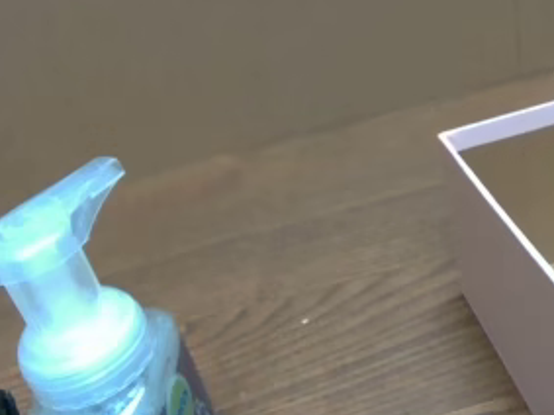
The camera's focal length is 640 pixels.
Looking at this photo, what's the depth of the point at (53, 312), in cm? 20.0 cm
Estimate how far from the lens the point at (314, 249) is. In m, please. 0.444 m
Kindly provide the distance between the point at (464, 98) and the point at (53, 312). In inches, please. 19.0 in
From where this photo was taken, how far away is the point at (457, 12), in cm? 56.9 cm
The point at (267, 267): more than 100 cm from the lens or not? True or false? False
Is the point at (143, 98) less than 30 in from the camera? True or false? True
